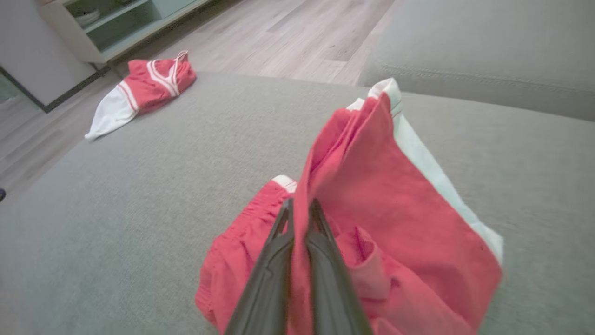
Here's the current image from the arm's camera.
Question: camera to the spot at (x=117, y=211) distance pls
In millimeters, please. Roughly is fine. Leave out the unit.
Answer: 273

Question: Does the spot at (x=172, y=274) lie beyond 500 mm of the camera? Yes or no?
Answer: No.

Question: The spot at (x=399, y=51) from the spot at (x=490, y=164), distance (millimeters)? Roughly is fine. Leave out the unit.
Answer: 326

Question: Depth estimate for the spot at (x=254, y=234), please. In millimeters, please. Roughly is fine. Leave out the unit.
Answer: 153

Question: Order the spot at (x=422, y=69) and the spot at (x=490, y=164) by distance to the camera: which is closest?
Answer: spot at (x=490, y=164)

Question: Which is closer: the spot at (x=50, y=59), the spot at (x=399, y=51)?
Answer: spot at (x=399, y=51)

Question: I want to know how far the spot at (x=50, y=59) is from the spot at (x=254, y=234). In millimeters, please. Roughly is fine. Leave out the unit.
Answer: 2333

